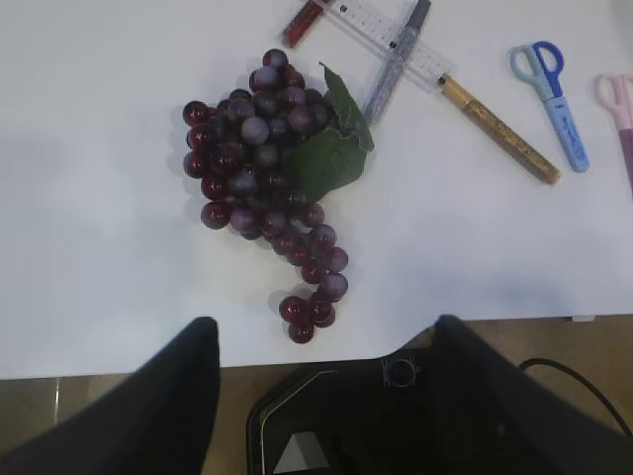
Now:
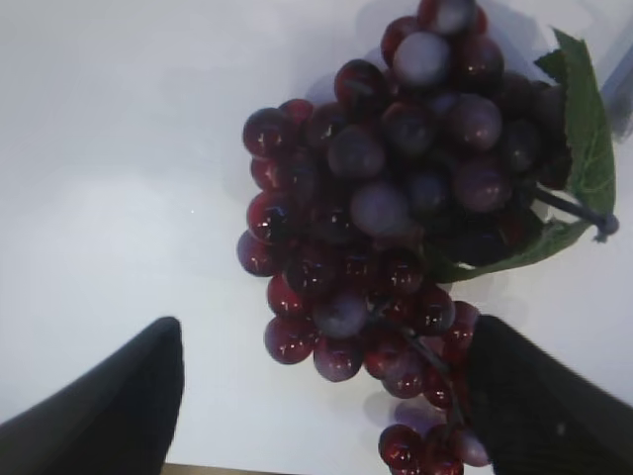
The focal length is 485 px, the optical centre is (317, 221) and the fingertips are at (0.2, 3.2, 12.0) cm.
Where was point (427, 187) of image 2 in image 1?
[278, 125]
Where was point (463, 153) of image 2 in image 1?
[290, 107]
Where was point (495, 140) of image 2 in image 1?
[303, 101]
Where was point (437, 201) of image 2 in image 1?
[283, 130]
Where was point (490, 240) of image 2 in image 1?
[311, 144]
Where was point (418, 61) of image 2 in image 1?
[265, 76]
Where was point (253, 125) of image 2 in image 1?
[189, 106]
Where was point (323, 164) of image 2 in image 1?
[226, 119]
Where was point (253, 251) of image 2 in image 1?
[193, 156]
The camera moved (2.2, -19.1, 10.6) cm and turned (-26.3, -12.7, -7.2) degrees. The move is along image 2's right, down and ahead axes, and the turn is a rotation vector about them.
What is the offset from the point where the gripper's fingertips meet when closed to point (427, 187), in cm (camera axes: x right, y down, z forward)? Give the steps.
Match in image 1: (278, 125)
Lens distortion: small
Without the rotation = (278, 125) rotated by (26.3, 12.7, 7.2) degrees = (424, -152)
Shift in y = -152 - 187 = -339 px
Pixels from centre = -152 - 221 = -373 px
Depth = (focal length · move down - pixels from centre · move ahead) / shift = (485 · (-19.1) - (-373) · 10.6) / (-339) = (-9263.5 - (-3953.8)) / (-339) = -5309.7 / (-339) = 15.7 cm
Right of the camera = (x - centre x) · depth / focal length = (427 - 317) · 15.7 / 485 = 3.6 cm
Down from the camera = (y - centre y) · depth / focal length = (187 - 221) · 15.7 / 485 = -1.1 cm
From the fingertips = (right, down, depth) - fingertips = (3.6, -1.1, 15.7) - (0.2, 3.2, 12.0) = (3.4, -4.3, 3.7) cm
Between the fingers? no
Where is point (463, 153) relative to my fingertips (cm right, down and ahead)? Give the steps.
Match in image 1: (290, 107)
Lens distortion: small
Without the rotation = (290, 107) rotated by (26.3, 12.7, 7.2) degrees = (443, -180)
Shift in y = -180 - 153 = -333 px
Pixels from centre = -180 - 221 = -401 px
Depth = (focal length · move down - pixels from centre · move ahead) / shift = (485 · (-19.1) - (-401) · 10.6) / (-333) = (-9263.5 - (-4250.6)) / (-333) = -5012.9 / (-333) = 15.1 cm
Right of the camera = (x - centre x) · depth / focal length = (463 - 317) · 15.1 / 485 = 4.5 cm
Down from the camera = (y - centre y) · depth / focal length = (153 - 221) · 15.1 / 485 = -2.1 cm
From the fingertips = (right, down, depth) - fingertips = (4.5, -2.1, 15.1) - (0.2, 3.2, 12.0) = (4.3, -5.3, 3.1) cm
Between the fingers? no
